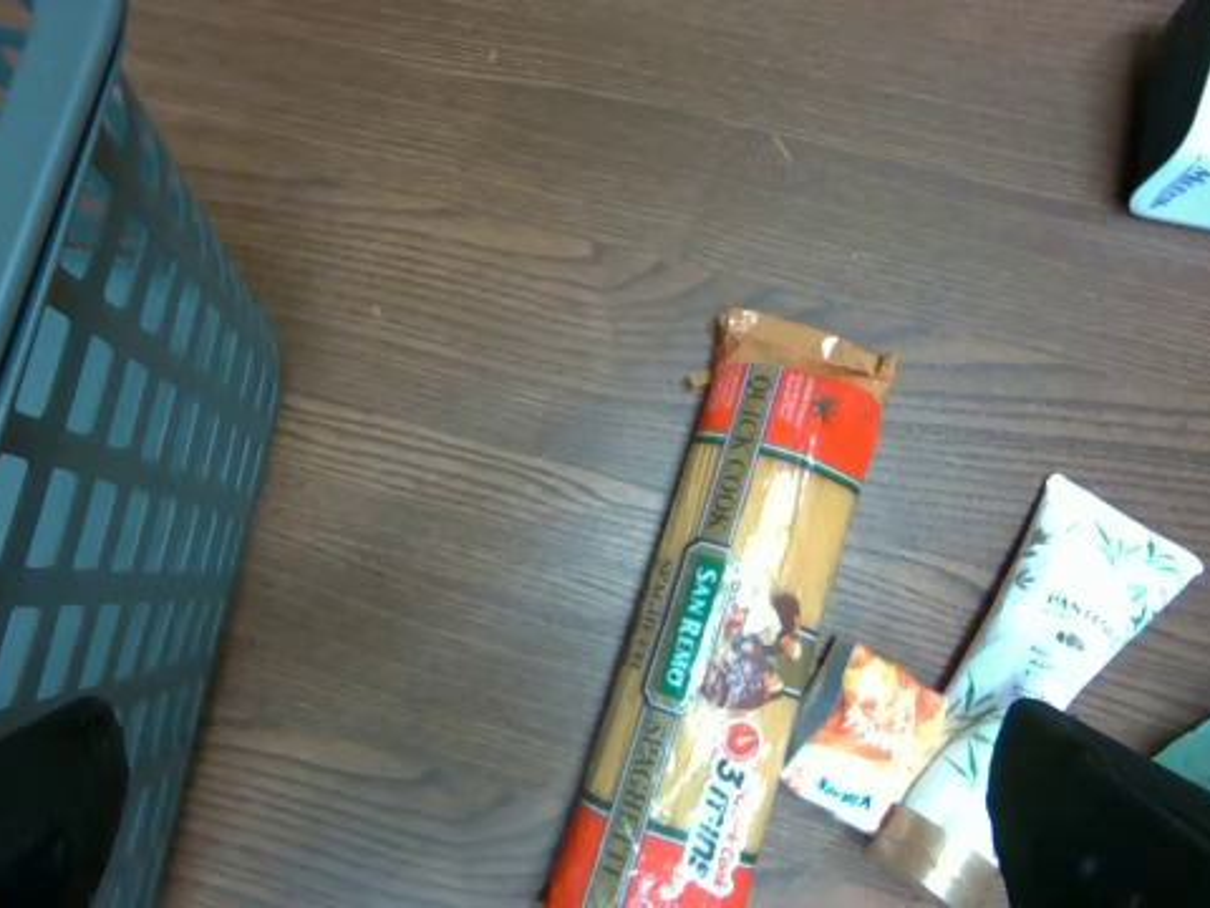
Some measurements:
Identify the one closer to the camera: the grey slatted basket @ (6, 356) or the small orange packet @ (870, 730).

grey slatted basket

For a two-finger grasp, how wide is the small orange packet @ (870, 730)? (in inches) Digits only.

2.3

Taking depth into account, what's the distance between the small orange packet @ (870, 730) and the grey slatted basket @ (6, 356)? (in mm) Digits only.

360

